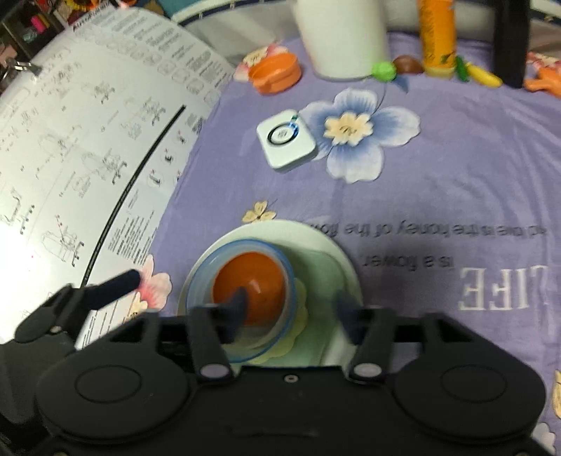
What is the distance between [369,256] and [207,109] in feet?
1.453

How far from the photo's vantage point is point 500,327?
0.510 ft

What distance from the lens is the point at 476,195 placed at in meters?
0.213

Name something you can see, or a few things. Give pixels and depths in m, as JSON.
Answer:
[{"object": "orange bowl", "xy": [252, 280], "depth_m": 0.219}, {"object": "plate", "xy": [327, 249], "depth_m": 0.226}]

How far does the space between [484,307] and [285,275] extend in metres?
0.173

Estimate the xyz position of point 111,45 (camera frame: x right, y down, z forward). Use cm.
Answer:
(-38.9, -40.5, 35.5)

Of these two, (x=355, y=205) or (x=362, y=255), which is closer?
(x=362, y=255)

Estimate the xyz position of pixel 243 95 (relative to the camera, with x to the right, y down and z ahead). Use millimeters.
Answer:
(-85, -247, 423)

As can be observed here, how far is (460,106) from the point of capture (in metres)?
0.265

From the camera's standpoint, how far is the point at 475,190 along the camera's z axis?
0.708 ft

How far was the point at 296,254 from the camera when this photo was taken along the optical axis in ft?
0.784

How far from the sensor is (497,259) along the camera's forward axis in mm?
181

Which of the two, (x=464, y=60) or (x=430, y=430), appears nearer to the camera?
(x=430, y=430)

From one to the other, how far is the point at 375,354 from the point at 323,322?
149 millimetres

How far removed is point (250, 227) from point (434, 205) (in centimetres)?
18.8

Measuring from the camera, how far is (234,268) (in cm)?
22.0

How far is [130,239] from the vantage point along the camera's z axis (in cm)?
35.4

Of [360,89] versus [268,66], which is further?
[268,66]
